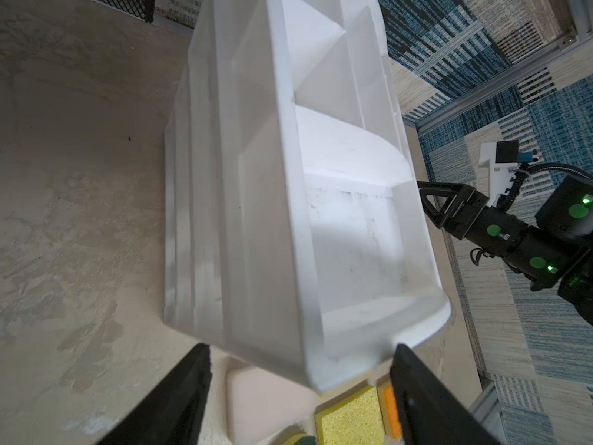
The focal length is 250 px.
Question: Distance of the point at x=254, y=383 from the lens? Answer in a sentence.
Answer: It's 321 mm away.

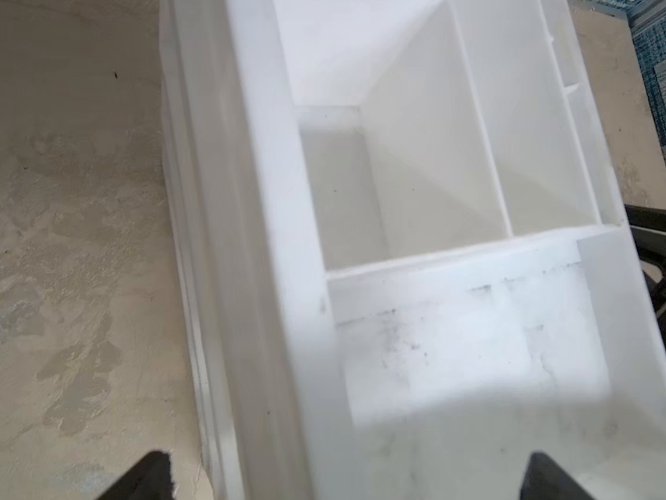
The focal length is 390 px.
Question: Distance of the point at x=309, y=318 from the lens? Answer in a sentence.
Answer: It's 81 mm away.

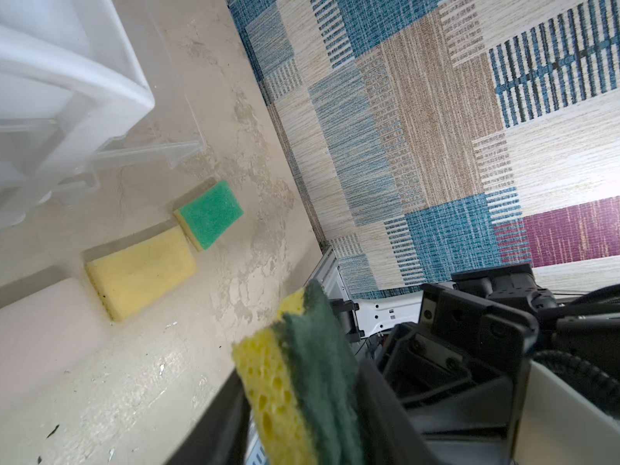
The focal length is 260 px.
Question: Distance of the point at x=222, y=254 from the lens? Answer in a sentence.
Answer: It's 444 mm away.

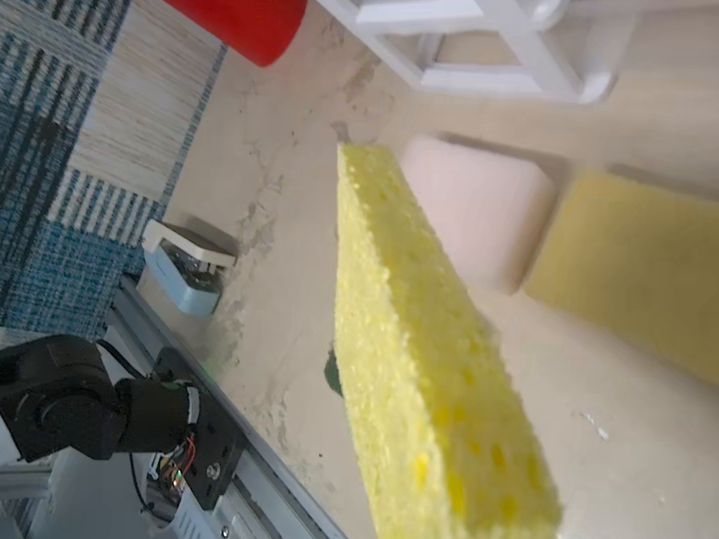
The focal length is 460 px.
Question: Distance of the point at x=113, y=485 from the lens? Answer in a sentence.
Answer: It's 588 mm away.

